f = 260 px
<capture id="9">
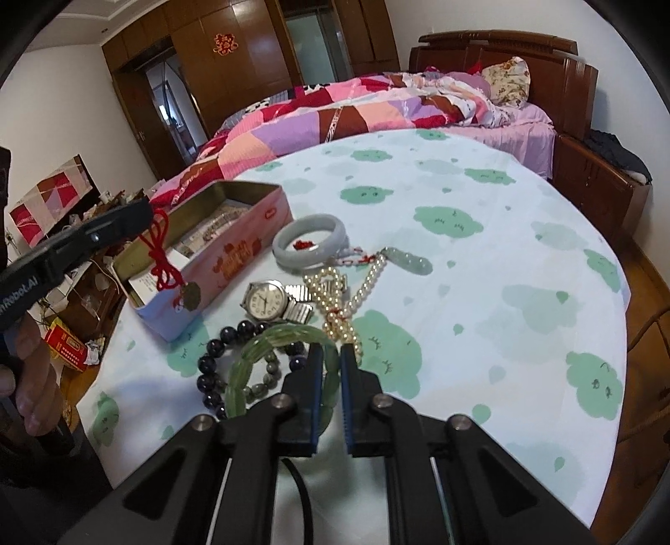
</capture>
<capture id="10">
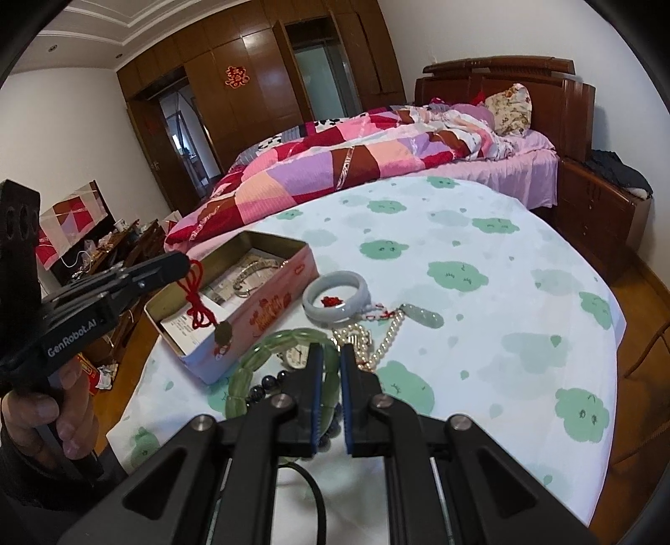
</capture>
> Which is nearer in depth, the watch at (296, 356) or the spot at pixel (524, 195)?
The watch at (296, 356)
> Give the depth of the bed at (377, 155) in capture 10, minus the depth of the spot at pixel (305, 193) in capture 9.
23.5 inches
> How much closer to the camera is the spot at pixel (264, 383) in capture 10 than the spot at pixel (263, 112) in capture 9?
30.6 inches
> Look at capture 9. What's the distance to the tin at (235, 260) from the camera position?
9.5 inches
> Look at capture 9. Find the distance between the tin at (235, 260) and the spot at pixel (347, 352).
6.8 inches
